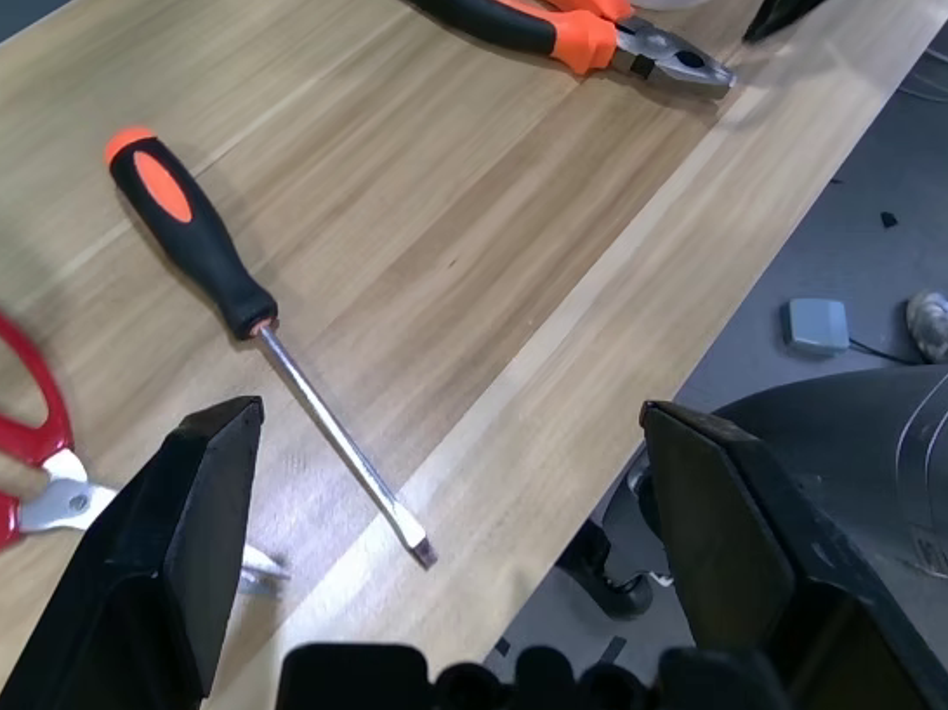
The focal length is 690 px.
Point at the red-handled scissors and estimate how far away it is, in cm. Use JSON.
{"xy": [70, 502], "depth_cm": 20.8}
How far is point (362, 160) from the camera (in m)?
0.268
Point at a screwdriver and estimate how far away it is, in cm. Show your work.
Location: (155, 181)
Edge pixels: (119, 132), (428, 566)
Span in pixels = √((428 - 119)² + (566 - 132)²) = 533 px
Physical span ≈ 17.8 cm
Depth = focal length × physical span / span in pixels = 690 × 17.8 / 533 = 23.0 cm
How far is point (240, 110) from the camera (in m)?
0.271
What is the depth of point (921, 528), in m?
0.319
